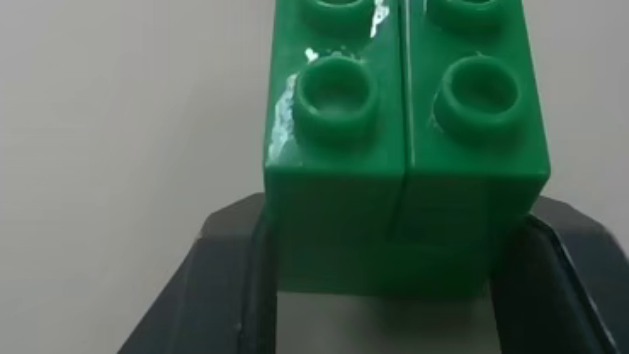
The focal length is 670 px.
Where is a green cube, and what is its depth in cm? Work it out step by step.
Position in the image: (395, 137)
Edge pixels: (266, 127), (543, 127)
Apparent size = 543 - 266 = 277 px
Real size ~ 3.3 cm
Distance from the camera = focal length * real size / apparent size = 670 * 3.3 / 277 = 8.0 cm
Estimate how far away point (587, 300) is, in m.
0.069
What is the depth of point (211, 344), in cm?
6.3
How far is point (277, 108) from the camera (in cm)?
8.2
